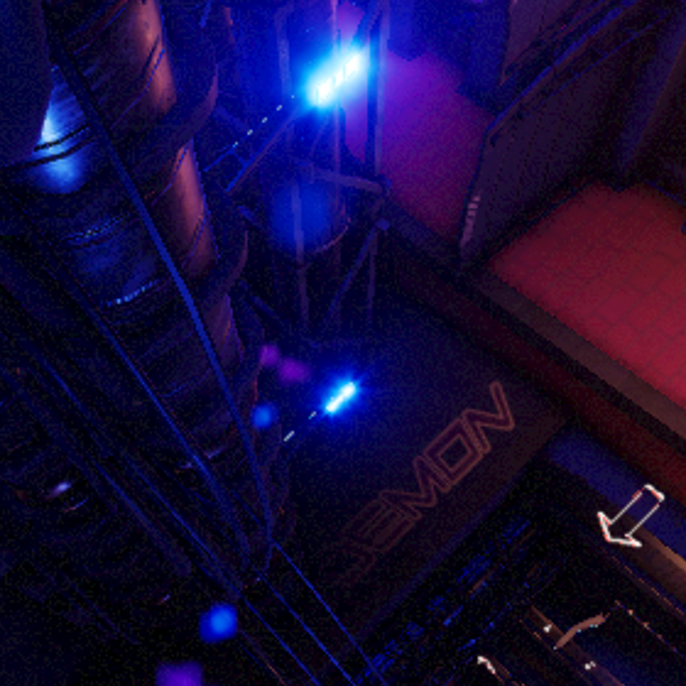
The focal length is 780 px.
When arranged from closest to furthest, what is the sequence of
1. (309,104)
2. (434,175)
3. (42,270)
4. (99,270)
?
(42,270)
(99,270)
(309,104)
(434,175)

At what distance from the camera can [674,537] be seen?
16725mm

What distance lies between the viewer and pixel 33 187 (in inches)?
178

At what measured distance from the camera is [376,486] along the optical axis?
56.3ft

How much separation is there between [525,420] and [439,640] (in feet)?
19.8

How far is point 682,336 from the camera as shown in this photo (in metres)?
16.8

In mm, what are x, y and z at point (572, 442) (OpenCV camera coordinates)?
(4937, 2334, 17875)

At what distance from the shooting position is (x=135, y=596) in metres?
11.1

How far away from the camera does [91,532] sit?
858 cm

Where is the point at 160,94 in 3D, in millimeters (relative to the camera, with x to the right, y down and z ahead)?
(-1094, -1393, 4861)

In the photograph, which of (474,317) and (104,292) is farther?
(474,317)

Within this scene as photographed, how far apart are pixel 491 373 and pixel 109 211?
14.6 m

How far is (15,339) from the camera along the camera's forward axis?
4.86 metres

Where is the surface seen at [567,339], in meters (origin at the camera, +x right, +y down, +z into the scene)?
(4.34, 0.11, 16.57)

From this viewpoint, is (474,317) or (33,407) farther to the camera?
(474,317)

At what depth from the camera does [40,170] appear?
14.6 ft

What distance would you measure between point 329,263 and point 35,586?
28.0 ft

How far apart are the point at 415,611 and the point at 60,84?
18063 millimetres

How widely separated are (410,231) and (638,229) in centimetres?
469

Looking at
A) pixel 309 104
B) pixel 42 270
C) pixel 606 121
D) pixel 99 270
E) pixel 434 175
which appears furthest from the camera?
pixel 434 175

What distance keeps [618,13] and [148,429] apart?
38.8 feet

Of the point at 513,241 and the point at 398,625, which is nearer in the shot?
the point at 513,241

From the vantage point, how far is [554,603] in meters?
24.4
